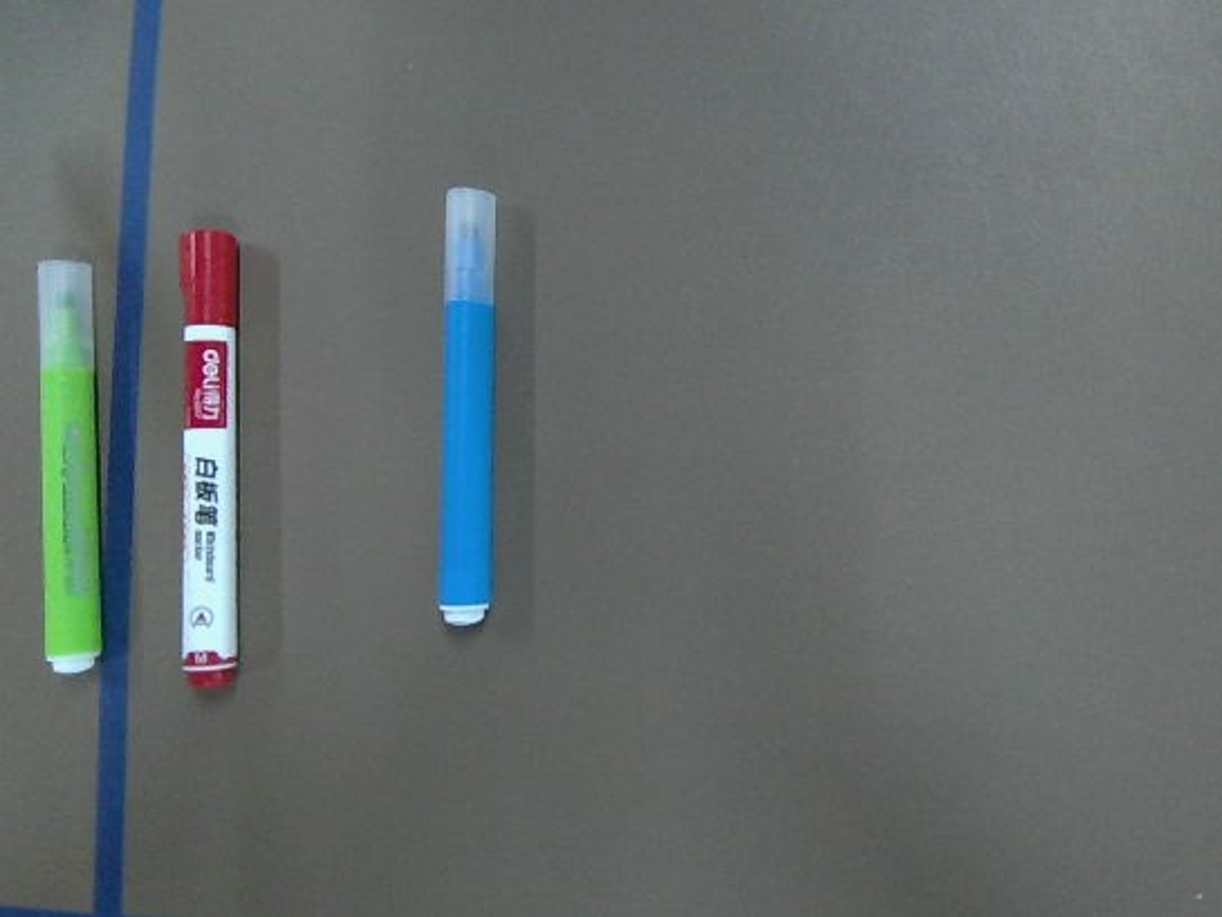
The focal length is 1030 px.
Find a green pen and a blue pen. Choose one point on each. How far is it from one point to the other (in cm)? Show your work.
Green pen: pixel (68, 288), depth ≈ 33.7 cm
Blue pen: pixel (465, 514), depth ≈ 31.3 cm
Gap in the image plane ≈ 15.4 cm
Depth gap = 33.7 - 31.3 = 2.4 cm
Total distance = sqrt(gap in the image plane^2 + depth gap^2) = sqrt(15.4^2 + 2.4^2) = 15.6 cm
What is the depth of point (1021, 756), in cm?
29.9
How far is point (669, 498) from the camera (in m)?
0.317
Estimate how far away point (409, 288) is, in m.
0.333
